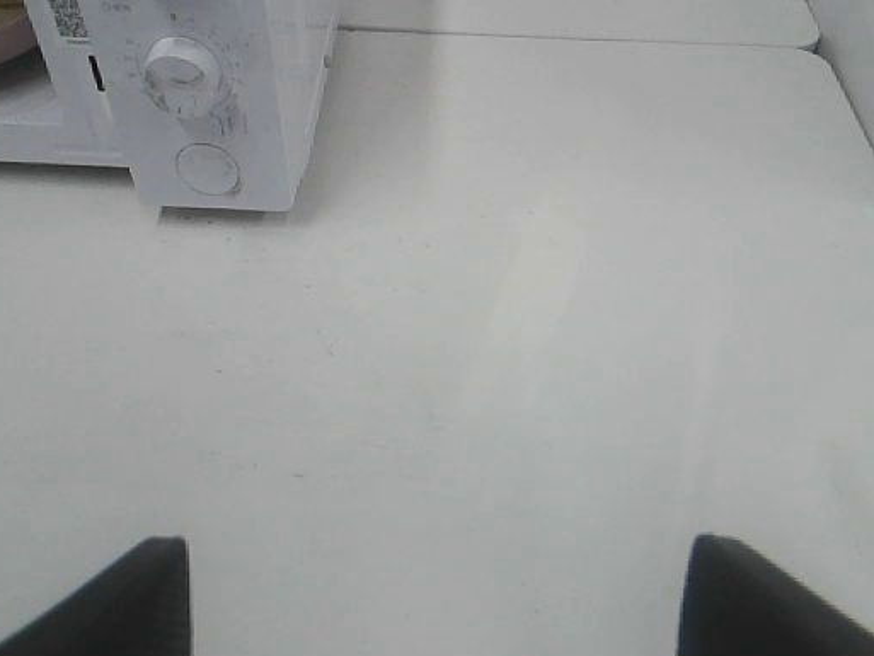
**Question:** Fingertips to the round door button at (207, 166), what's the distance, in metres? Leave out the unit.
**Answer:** 0.422

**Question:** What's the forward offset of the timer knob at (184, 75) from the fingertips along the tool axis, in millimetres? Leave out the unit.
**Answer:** 355

